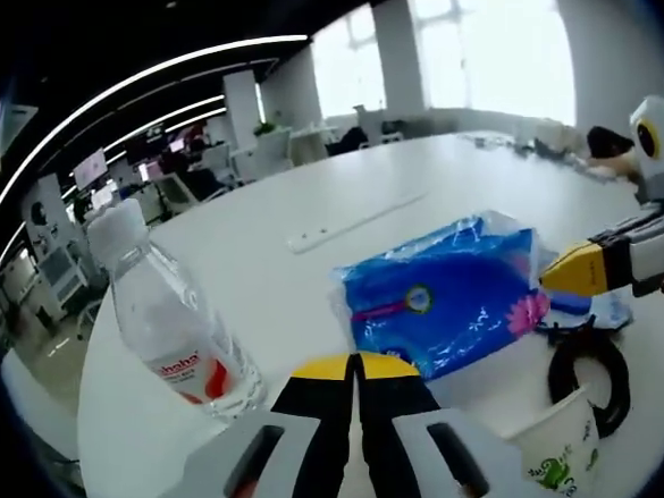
How much distance separates the camera from the spot at (368, 102)?
9.8 feet.

Give me the depth of the spot at (333, 212).
1.5 feet.

Distance to the spot at (462, 142) exceeds distance to the spot at (465, 196) by how much?
1.8 feet.

Based on this photo, what's the distance between the spot at (296, 151) and the spot at (333, 212)?
9.2 feet.

